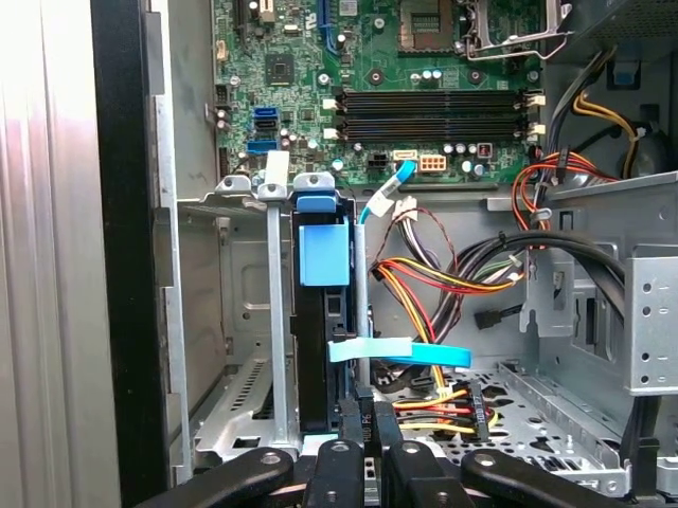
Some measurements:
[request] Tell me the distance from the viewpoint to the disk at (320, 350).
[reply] Its depth is about 0.186 m.
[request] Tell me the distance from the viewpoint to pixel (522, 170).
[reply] Its depth is about 0.299 m.
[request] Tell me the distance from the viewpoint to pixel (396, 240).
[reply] Its depth is about 0.331 m.
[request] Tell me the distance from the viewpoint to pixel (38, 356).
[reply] Its depth is about 0.340 m.
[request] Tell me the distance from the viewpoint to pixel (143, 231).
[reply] Its depth is about 0.161 m.
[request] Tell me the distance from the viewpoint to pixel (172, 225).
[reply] Its depth is about 0.168 m.
